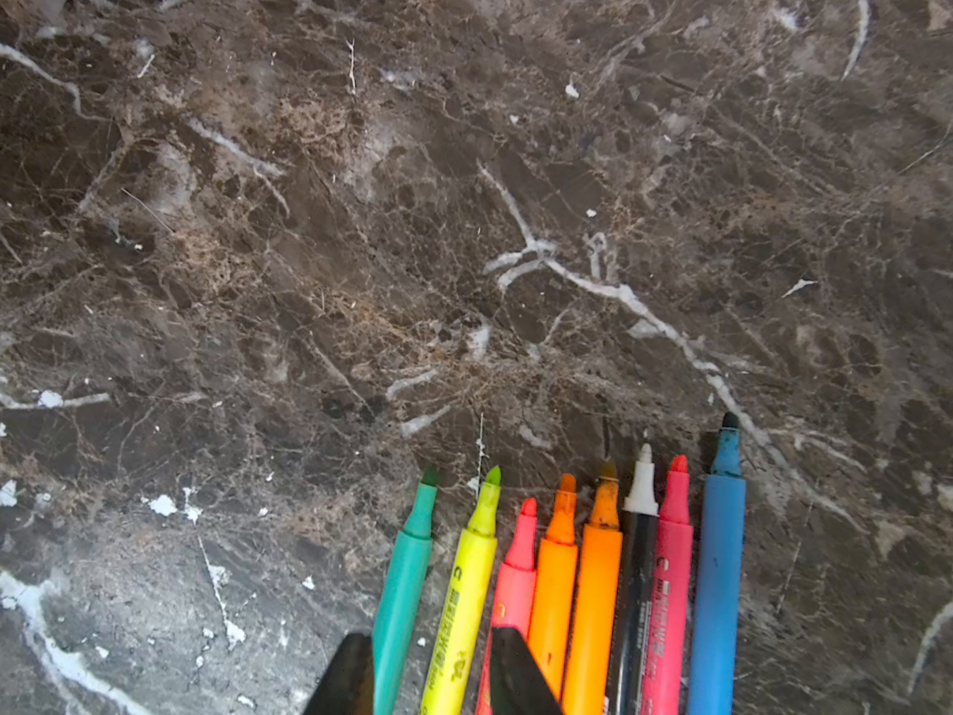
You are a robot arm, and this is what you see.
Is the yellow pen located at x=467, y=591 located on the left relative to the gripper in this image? No.
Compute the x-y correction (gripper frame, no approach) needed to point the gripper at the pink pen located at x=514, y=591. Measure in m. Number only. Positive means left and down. -0.033, 0.064
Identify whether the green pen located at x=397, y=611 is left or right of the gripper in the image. left
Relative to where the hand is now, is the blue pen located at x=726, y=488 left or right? right
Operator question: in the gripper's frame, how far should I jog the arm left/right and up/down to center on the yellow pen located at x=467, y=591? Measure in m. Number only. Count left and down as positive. -0.014, 0.064
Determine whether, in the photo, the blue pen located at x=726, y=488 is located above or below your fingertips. Above.
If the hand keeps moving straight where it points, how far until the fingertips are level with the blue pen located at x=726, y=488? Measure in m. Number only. 0.097
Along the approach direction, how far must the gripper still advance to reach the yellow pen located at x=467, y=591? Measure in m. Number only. 0.073
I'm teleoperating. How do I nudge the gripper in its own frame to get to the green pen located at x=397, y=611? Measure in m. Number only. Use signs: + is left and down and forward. 0.014, 0.068, 0.067
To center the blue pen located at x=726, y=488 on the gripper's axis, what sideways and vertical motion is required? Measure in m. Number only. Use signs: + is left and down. -0.122, 0.035
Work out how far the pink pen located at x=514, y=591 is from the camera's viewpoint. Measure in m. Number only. 0.189
